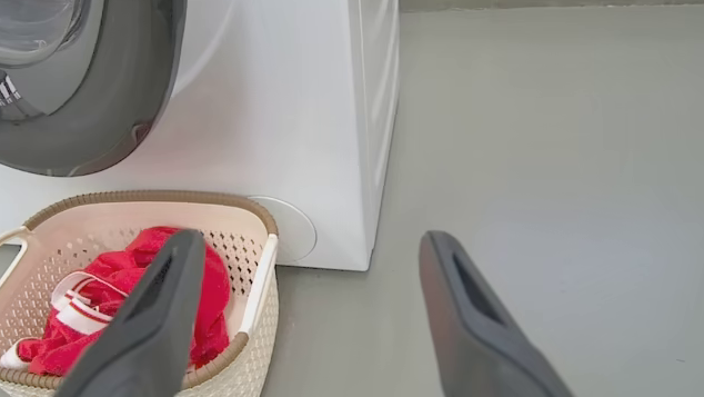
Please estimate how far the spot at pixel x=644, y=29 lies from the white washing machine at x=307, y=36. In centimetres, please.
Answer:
~90.6 cm.
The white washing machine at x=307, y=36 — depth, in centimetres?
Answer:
~45.8 cm.
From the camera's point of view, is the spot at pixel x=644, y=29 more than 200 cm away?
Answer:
No.
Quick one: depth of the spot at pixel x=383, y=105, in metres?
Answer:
~0.732 m.
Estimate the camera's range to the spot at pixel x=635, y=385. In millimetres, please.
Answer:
~558 mm.
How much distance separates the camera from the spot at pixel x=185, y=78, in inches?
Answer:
~19.8 in.
